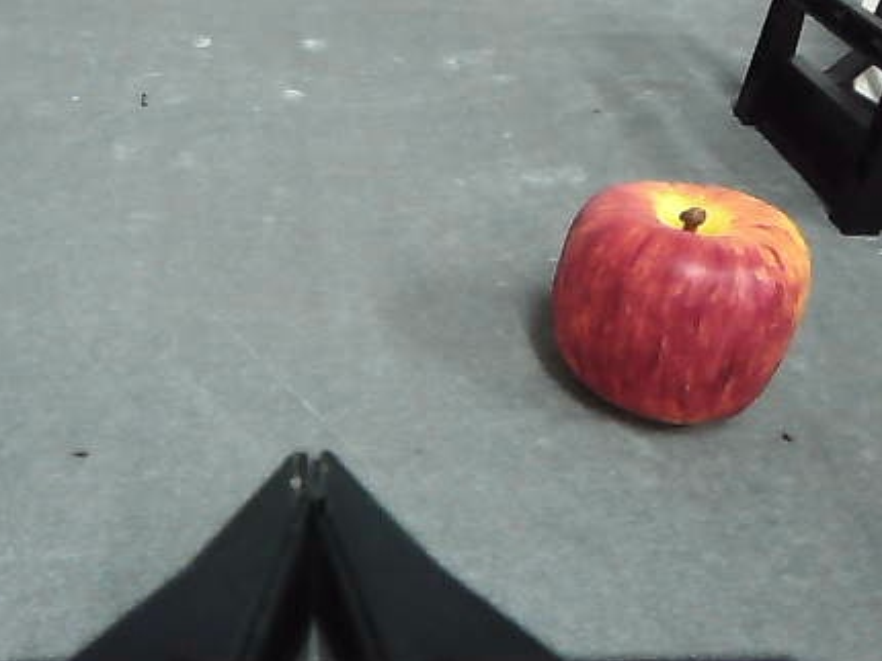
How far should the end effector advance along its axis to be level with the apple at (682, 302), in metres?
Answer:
0.129 metres
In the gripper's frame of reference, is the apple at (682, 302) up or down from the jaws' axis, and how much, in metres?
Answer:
Down by 0.022 metres
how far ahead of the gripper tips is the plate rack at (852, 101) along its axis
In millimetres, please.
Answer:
300 millimetres
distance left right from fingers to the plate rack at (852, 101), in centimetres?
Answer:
Right by 23.8 centimetres
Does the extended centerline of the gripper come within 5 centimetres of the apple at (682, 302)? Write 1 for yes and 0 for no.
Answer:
0
